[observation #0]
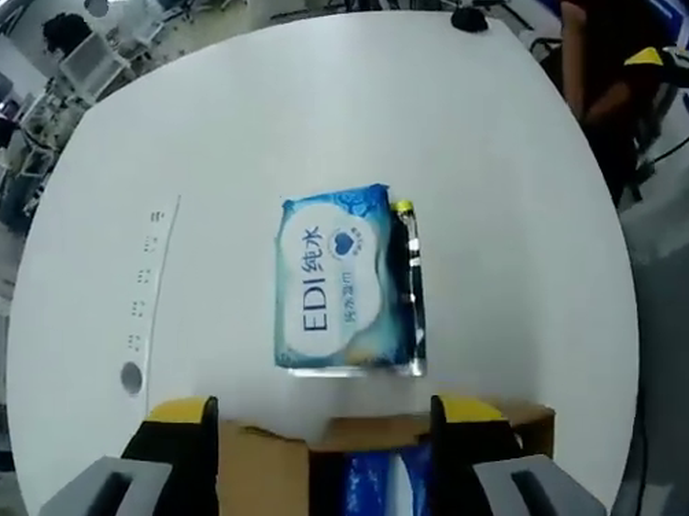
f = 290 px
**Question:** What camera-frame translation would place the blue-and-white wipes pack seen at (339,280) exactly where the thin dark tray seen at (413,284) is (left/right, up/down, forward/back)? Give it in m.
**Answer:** 0.069 meters to the right, 0.005 meters down and 0.052 meters forward

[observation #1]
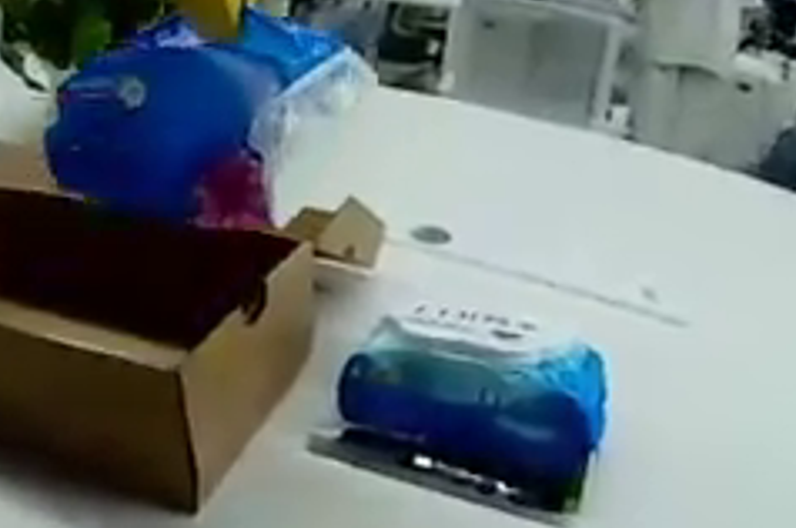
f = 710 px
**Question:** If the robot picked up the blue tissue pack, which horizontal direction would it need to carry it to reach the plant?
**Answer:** left

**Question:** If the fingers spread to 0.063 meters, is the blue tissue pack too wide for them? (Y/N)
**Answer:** Y

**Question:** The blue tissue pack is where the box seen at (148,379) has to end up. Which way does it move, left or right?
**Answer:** right

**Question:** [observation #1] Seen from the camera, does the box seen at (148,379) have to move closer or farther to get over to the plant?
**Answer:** farther

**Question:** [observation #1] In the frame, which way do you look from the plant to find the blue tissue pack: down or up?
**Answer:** down

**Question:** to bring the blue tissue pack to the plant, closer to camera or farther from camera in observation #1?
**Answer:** farther

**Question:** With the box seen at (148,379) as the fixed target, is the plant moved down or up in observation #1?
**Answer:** down

